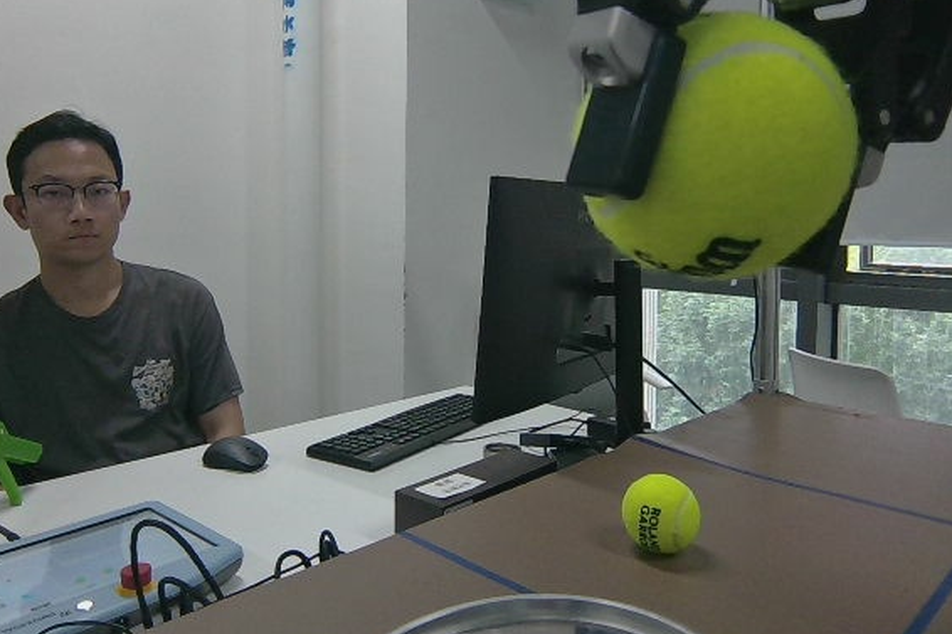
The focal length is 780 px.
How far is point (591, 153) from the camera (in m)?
0.177
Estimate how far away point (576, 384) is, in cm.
119.4
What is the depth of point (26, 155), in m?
1.303
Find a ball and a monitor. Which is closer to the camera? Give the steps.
Ball: at (754, 162), depth ~ 16.8 cm
Monitor: at (560, 295), depth ~ 112.6 cm
Compare the depths: 16.8 < 112.6
Closer to the camera: ball
